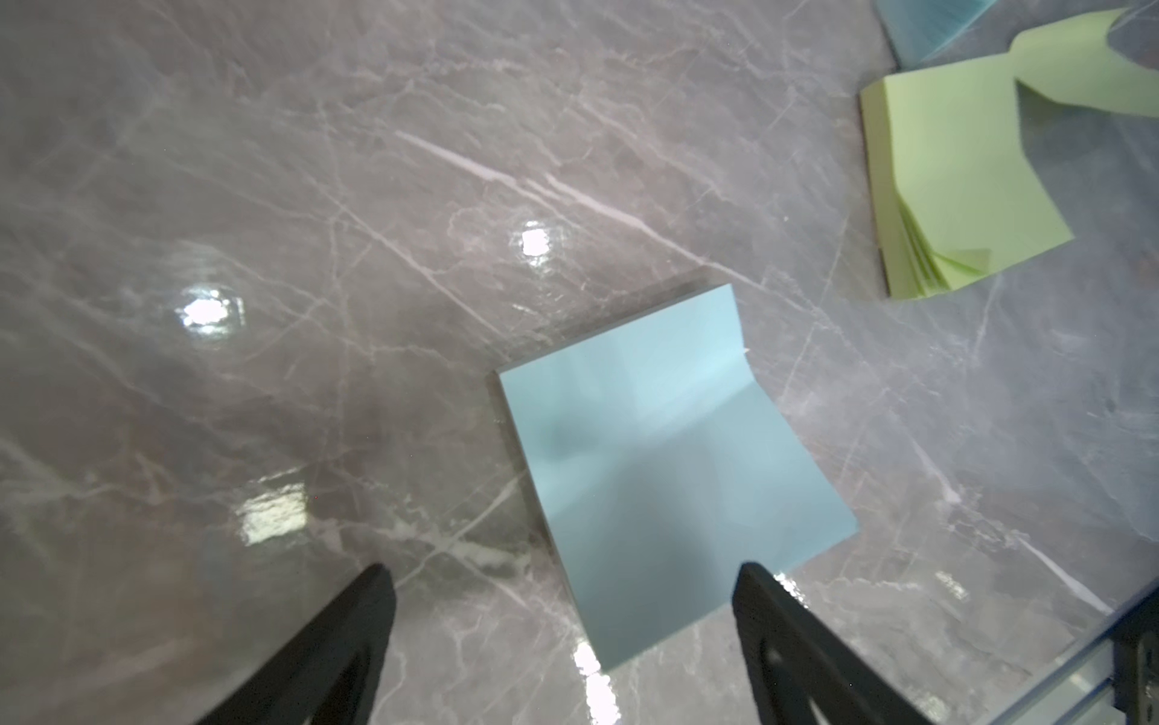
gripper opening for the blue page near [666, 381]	7.6 cm
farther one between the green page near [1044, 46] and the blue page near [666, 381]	The green page
